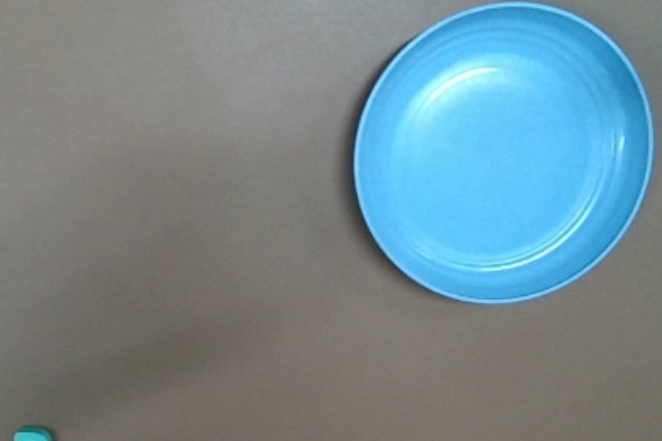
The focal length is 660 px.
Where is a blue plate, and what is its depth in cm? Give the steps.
Location: (506, 137)
Edges: (394, 261), (613, 42)
Size in pixels = sqrt((613 - 394)^2 + (261 - 42)^2) = 310 px
Actual size: about 19.8 cm
Depth = focal length * actual size / size in pixels = 660 * 19.8 / 310 = 42.2 cm
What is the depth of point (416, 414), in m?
0.490
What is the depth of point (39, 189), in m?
0.453
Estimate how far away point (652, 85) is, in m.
0.448
